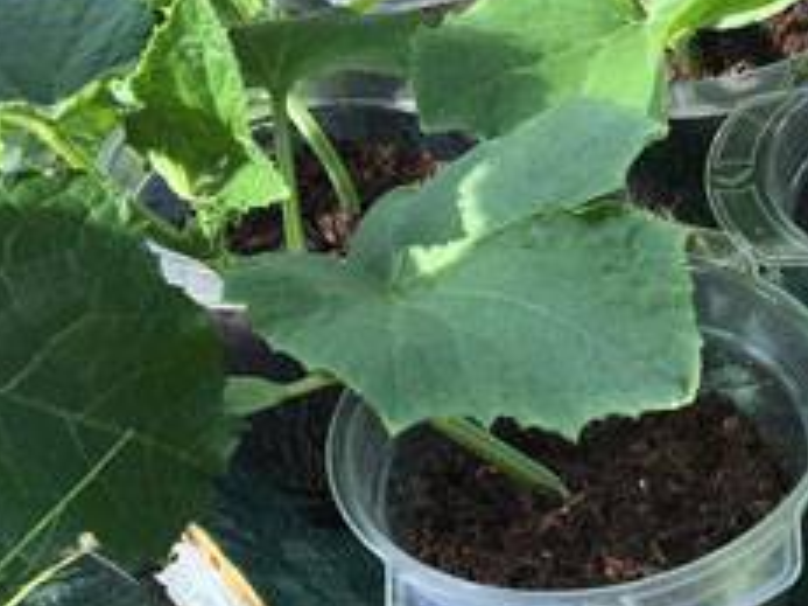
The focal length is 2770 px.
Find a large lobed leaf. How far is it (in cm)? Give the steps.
Location: (501, 288)
Opposite edges: (257, 327), (683, 260)
Span in the image = √((683 - 257)² + (327 - 260)²) = 431 px
Real span ≈ 9.7 cm
Distance from the camera = focal length · real span / span in the image = 2770 · 9.7 / 431 = 62.3 cm
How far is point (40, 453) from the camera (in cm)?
60.8
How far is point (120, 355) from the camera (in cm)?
61.8
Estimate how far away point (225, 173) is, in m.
0.731
